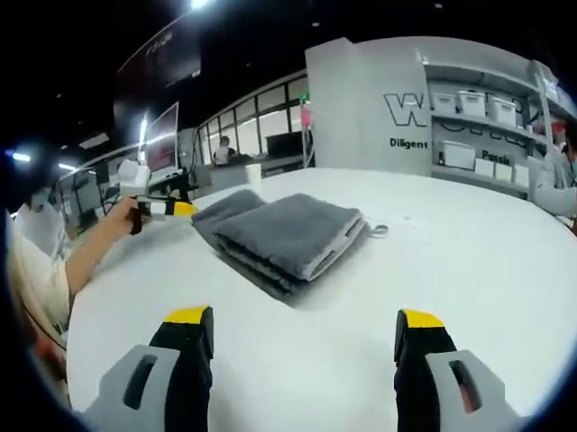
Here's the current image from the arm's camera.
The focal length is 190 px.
> If I'm looking through this camera, how far away is the spot at (355, 157) (m)? Answer in JSON.
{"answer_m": 2.50}
> If I'm looking through this camera, how far away is the spot at (255, 133) (m)? Answer in JSON.
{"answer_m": 4.19}
> If I'm looking through this camera, how far away is the spot at (341, 133) (m)? Answer in JSON.
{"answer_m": 2.46}
> If I'm looking through this camera, how far away is the spot at (275, 98) (m)? Answer in JSON.
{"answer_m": 3.47}
> If I'm looking through this camera, how far away is the spot at (308, 161) (m)? Answer in JSON.
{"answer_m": 2.76}
> If I'm looking through this camera, how far away is the spot at (397, 156) (m)? Answer in JSON.
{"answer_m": 2.16}
> how far away is the spot at (158, 228) from the camera in this shot
Answer in m. Answer in JSON.
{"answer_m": 0.43}
> Length of the straight line joining the spot at (355, 157) and the spot at (308, 161) (m)? Answer in JSON.
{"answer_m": 0.70}
